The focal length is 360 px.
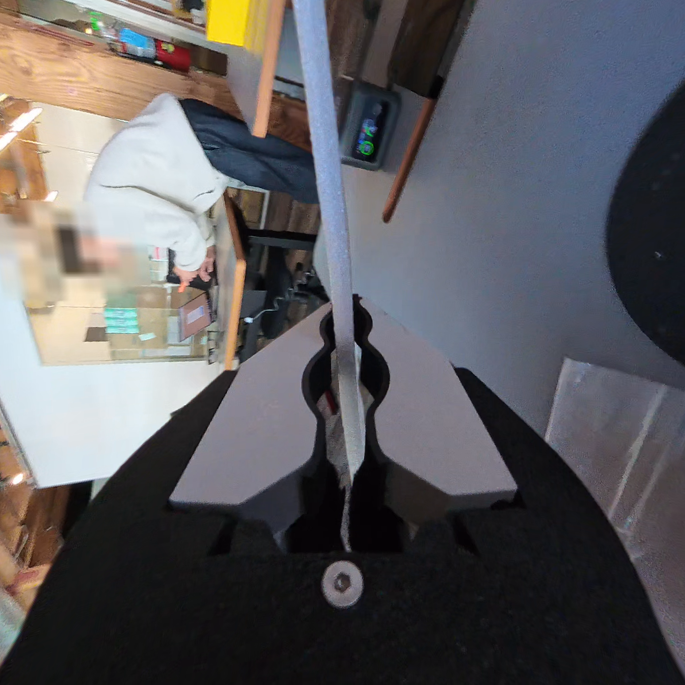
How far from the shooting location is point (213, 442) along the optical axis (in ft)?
0.249

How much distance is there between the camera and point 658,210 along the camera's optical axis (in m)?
0.165

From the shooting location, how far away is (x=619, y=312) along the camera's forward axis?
18.2cm

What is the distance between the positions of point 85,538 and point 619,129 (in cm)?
26.4

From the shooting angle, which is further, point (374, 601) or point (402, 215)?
point (402, 215)

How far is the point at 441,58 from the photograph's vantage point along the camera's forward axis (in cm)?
30.1

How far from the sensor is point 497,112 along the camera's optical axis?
24.9cm

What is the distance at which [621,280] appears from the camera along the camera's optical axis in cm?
18.0

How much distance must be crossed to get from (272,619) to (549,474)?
0.179ft

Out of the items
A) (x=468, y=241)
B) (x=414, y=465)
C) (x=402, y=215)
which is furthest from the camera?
(x=402, y=215)

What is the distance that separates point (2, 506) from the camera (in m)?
5.066

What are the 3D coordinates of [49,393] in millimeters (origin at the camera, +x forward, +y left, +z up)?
(4801, 3837, -661)

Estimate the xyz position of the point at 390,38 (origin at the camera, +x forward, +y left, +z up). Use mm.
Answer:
(372, -52, 324)

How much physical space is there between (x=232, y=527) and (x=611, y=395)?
0.666 ft

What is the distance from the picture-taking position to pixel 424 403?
0.085m

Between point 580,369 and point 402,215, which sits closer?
point 580,369

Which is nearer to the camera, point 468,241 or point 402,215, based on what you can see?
point 468,241

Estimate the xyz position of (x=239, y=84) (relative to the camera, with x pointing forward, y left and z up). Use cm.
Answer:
(117.6, 33.9, 85.7)

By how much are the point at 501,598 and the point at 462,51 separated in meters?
0.362

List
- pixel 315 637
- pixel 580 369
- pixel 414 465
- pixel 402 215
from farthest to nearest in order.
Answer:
pixel 402 215, pixel 580 369, pixel 414 465, pixel 315 637

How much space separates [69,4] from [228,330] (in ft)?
18.819

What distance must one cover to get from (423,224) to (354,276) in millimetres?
146

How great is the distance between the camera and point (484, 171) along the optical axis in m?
0.262
